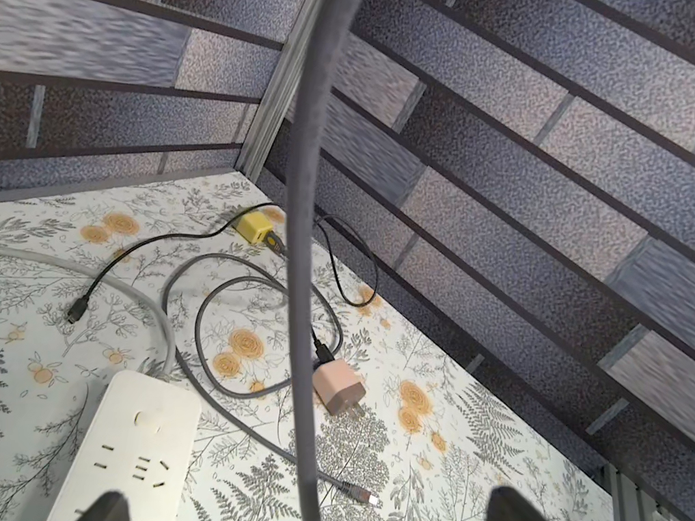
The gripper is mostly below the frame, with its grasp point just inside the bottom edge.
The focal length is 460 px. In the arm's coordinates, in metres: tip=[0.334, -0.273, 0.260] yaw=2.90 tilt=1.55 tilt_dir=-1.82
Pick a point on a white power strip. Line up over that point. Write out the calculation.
White power strip: at (133, 457)
Spot straight below the gripper: below the image
Offset right in the image ≈ -0.031 m
Offset up in the image ≈ 0.153 m
Image right, in the arm's axes = (cos(yaw), sin(yaw)) = (cos(2.90), sin(2.90)) = (-0.971, 0.239)
Image up, in the arm's axes = (-sin(yaw), cos(yaw)) = (-0.239, -0.971)
Move = offset right · image right + offset up · image up = -0.031 · (-0.971, 0.239) + 0.153 · (-0.239, -0.971) = (-0.006, -0.156) m
Goal = tip + move = (0.334, -0.273) + (-0.006, -0.156) = (0.328, -0.429) m
Distance to move = √((-0.006)² + (-0.156)²) = 0.156 m
Lined up before the move (within 0.02 m)? 0.156 ≥ 0.02, so no
